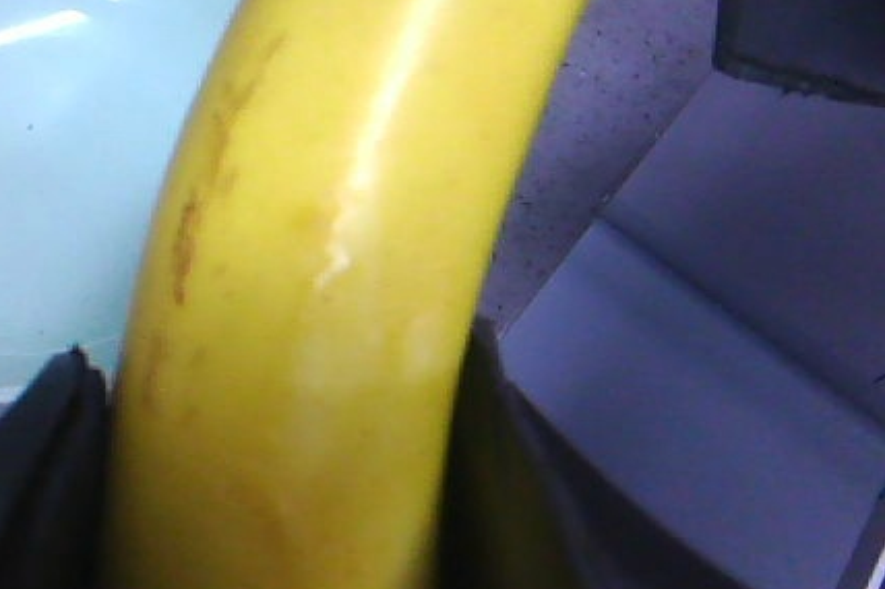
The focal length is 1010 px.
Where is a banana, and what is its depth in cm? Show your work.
Position in the image: (362, 120)
Edges: (161, 197), (482, 278)
Span in the image = √((482 - 161)² + (278 - 197)²) = 331 px
True span ≈ 3.6 cm
Distance from the camera = focal length · true span / span in the image = 1010 · 3.6 / 331 = 11.0 cm
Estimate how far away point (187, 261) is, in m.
0.104
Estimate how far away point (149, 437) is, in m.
0.104
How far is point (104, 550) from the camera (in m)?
0.110
